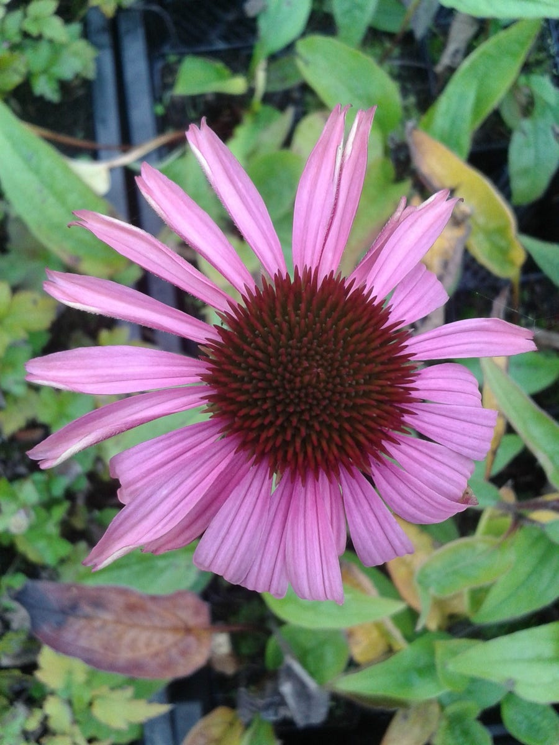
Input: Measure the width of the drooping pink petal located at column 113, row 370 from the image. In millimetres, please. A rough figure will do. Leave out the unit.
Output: 8
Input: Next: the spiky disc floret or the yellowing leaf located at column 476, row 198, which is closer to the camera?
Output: spiky disc floret
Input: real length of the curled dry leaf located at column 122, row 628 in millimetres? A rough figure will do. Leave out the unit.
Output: 41
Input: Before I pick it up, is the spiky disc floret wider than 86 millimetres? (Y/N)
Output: N
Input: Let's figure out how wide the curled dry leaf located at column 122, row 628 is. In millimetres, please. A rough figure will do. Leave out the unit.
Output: 18
